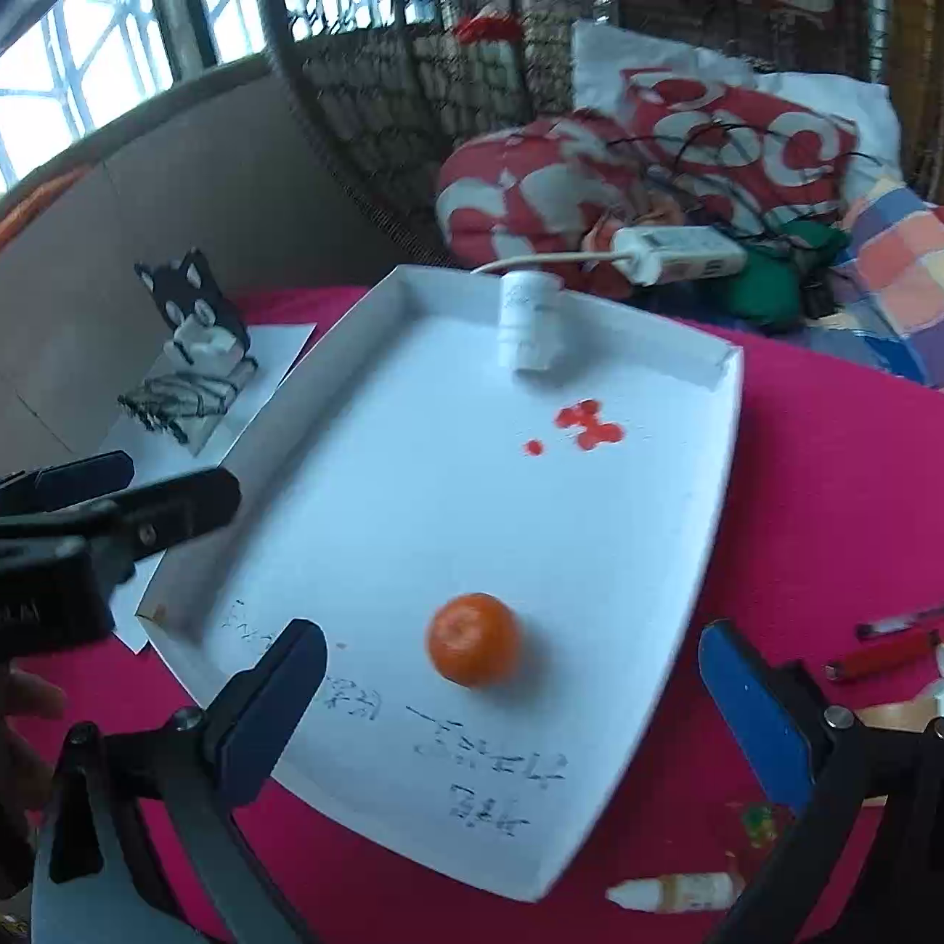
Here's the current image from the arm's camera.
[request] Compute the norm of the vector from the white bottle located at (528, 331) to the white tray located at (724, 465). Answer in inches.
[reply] 5.4 in
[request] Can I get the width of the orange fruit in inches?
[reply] 1.7 in
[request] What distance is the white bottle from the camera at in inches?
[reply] 10.1 in
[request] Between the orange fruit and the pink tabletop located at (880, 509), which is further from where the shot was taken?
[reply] The pink tabletop
